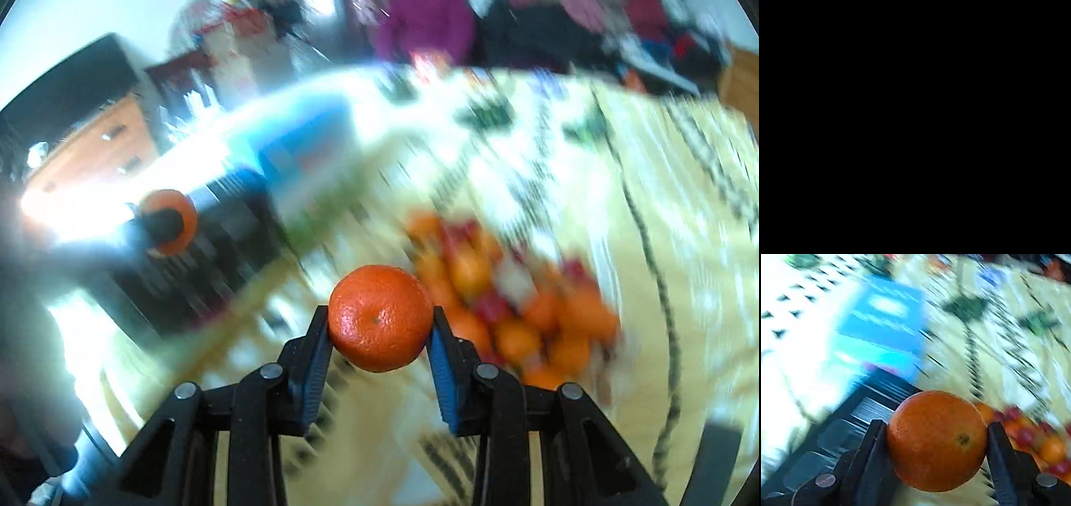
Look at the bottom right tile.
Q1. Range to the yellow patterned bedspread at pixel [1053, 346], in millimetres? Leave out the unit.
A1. 680

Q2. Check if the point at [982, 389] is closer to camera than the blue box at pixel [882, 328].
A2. no

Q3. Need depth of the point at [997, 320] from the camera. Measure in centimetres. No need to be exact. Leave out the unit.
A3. 75

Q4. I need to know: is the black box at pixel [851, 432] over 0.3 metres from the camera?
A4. no

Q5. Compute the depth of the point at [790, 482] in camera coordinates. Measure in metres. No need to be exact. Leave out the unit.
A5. 0.13

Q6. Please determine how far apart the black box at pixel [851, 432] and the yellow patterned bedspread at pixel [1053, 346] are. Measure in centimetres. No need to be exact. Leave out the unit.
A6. 66

